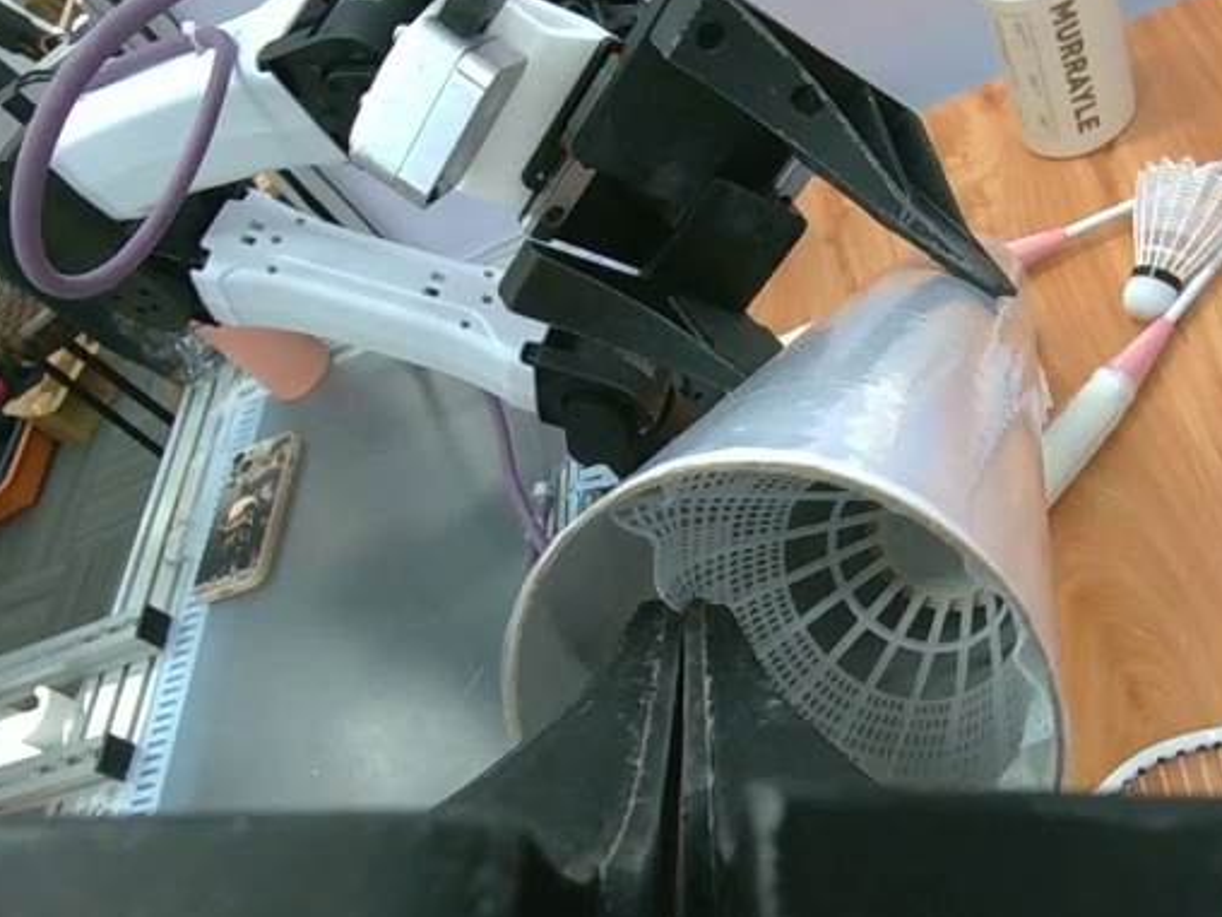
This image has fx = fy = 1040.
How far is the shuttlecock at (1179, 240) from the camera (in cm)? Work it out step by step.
Actual size: about 4.8 cm
Opposite edges: (1136, 202), (1204, 263)
Apparent size = sqrt((1204 - 1136)^2 + (263 - 202)^2) = 91 px
Distance from the camera = focal length * actual size / apparent size = 1040 * 4.8 / 91 = 54.9 cm
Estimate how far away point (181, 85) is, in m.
0.431
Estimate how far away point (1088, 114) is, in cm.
61.9
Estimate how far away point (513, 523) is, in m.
0.708
